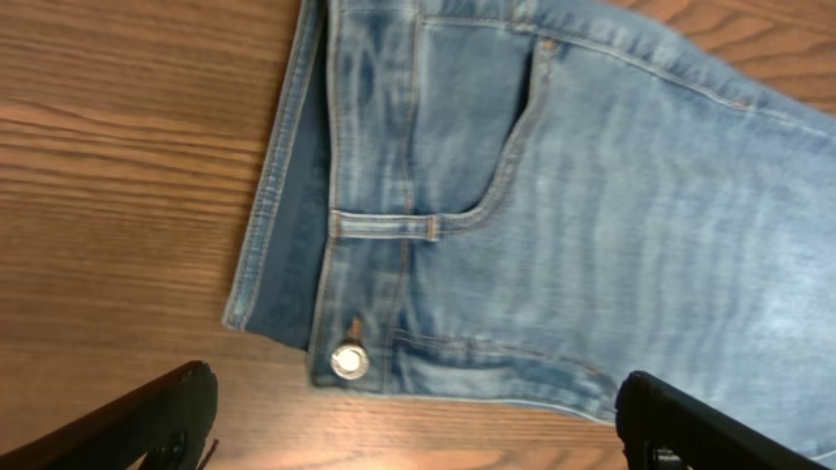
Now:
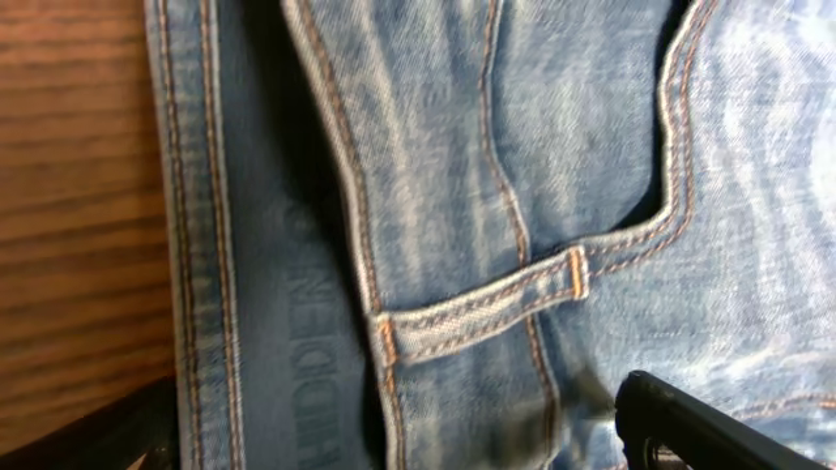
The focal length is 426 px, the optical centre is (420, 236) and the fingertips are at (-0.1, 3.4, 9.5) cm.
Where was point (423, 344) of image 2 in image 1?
[349, 229]
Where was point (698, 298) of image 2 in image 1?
[494, 261]
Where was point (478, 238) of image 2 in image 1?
[384, 193]
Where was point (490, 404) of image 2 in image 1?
[373, 269]
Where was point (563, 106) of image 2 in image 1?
[444, 152]
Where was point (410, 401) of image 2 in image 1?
[337, 253]
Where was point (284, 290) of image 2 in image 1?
[300, 193]
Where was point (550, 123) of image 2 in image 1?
[435, 157]
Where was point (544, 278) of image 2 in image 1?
[413, 223]
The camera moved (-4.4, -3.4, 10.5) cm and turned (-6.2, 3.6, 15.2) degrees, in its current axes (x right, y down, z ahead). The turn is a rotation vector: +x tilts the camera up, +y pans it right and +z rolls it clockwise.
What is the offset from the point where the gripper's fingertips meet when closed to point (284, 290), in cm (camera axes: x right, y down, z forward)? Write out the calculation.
In image 1: (300, 193)
Lens distortion: small
Corrected for the turn = (300, 193) rotated by (6.2, -3.6, -15.2) degrees = (255, 183)
Disparity in y = 183 - 290 = -107 px
Pixels from centre = 183 - 236 = -53 px
Depth = (focal length · move down - pixels from centre · move ahead) / disparity = (426 · (-3.4) - (-53) · 10.5) / (-107) = (-1448.4 - (-556.5)) / (-107) = -891.9 / (-107) = 8.3 cm
Right of the camera = (x - centre x) · depth / focal length = (284 - 420) · 8.3 / 426 = -2.6 cm
Down from the camera = (y - centre y) · depth / focal length = (290 - 236) · 8.3 / 426 = 1.1 cm
Offset = (right, down, depth) - fingertips = (-2.6, 1.1, 8.3) - (-0.1, 3.4, 9.5) = (-2.5, -2.3, -1.2) cm
Between the fingers? no
